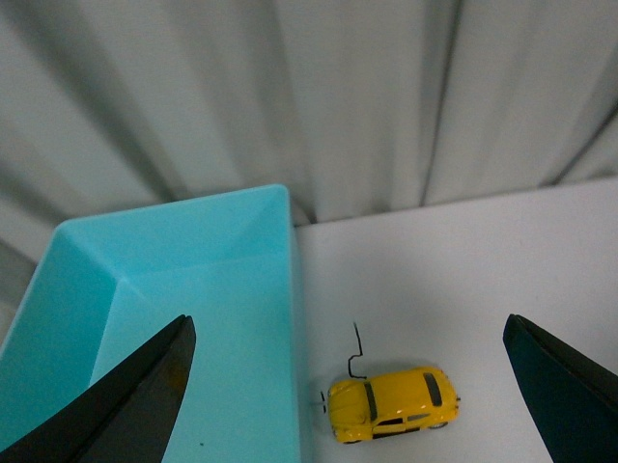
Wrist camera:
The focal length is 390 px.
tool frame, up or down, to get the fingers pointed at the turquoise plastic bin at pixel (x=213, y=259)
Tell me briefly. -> It's down.
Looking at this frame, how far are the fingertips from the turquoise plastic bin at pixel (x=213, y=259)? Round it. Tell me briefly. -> Approximately 0.37 m.
